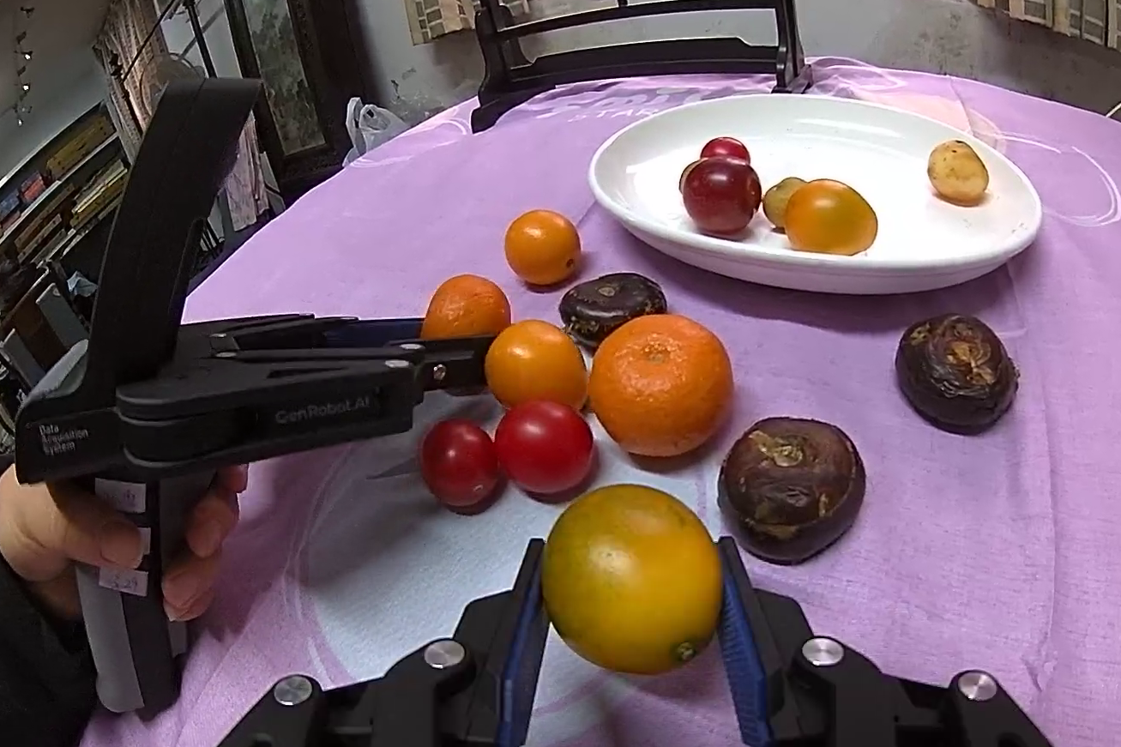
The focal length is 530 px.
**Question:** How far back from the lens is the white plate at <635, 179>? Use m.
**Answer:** ~0.292 m.

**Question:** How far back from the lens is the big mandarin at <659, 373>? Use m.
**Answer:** ~0.152 m.

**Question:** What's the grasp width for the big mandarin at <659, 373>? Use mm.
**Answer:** ~44 mm.

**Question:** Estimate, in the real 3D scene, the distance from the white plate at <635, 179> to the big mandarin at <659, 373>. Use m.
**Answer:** ~0.191 m.

